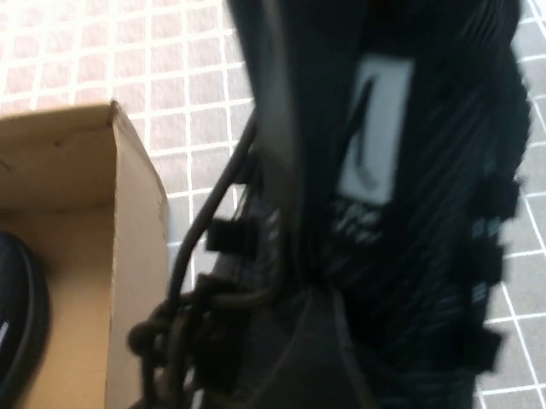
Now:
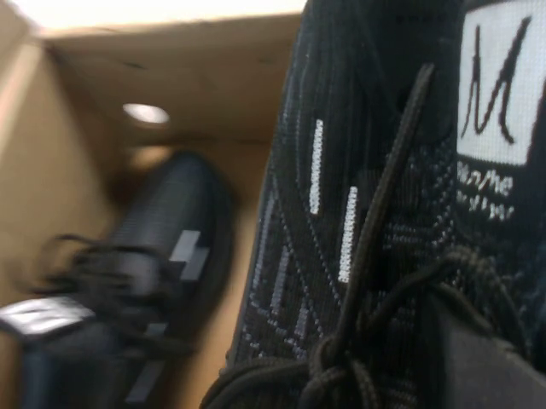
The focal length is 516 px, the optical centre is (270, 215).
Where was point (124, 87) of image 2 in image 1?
out of view
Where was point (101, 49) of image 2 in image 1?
out of view
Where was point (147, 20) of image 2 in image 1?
out of view
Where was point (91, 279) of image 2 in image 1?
out of view
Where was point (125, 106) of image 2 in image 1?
out of view
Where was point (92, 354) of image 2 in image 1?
out of view
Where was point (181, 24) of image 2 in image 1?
out of view
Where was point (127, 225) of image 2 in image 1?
out of view
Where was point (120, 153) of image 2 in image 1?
out of view
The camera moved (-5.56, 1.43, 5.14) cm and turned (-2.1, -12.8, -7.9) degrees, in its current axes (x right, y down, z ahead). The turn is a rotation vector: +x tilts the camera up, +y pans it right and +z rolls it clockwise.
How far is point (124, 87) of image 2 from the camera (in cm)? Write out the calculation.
Match in image 1: out of view, so can't triangulate
Estimated depth ≈ 36.8 cm
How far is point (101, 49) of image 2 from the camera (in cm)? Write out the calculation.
Match in image 1: out of view, so can't triangulate
Estimated depth ≈ 34.0 cm
